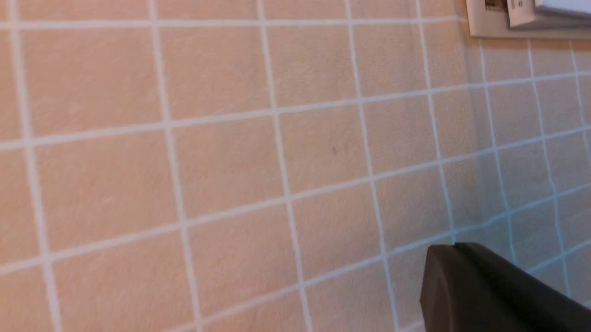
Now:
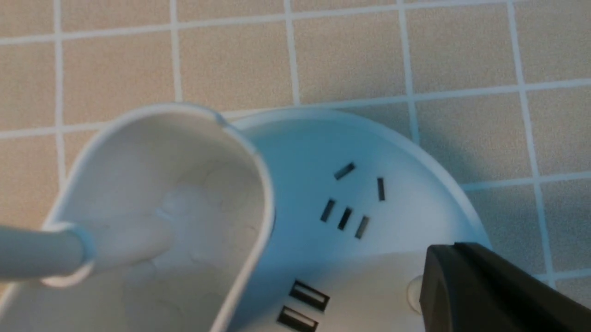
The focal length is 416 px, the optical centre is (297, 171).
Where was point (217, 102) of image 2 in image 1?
out of view
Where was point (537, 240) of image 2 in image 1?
out of view
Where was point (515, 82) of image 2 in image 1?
out of view
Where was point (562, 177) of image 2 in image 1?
out of view
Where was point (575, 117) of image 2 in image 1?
out of view
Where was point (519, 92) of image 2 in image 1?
out of view
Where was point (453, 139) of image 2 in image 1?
out of view
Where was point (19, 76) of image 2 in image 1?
out of view
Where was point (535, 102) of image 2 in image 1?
out of view
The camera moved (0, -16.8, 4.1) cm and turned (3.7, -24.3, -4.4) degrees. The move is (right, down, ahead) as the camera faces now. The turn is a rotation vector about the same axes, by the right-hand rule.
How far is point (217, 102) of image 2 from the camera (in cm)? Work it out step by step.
Same point in image 1: out of view, so can't triangulate
Estimated depth ~ 17.3 cm
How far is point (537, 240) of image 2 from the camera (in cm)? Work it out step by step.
Same point in image 1: out of view, so can't triangulate
Estimated depth ~ 17.2 cm
